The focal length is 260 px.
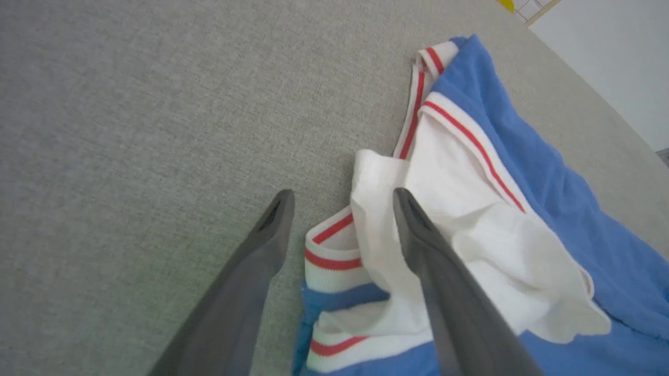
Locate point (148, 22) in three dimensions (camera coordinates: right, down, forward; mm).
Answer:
(-91, -77, 122)

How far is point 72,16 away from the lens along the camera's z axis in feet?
0.364

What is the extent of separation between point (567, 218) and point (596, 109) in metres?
0.229

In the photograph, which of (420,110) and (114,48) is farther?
(420,110)

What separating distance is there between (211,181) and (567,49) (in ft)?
3.921

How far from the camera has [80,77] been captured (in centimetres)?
10.6

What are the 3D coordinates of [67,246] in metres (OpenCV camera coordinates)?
(-0.103, 0.027, 0.094)

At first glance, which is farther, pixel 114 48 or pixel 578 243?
pixel 578 243

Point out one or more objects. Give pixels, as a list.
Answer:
- striped cuff (335, 250)

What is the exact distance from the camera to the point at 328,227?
0.128 m

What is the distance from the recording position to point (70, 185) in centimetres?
9.8

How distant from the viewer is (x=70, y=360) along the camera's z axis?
89 millimetres

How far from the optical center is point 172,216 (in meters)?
0.108

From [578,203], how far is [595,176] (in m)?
0.075

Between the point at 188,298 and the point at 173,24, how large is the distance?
0.132m

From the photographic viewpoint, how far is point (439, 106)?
169 mm

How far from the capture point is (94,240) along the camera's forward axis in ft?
0.320

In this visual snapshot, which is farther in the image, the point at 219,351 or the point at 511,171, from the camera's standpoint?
the point at 511,171
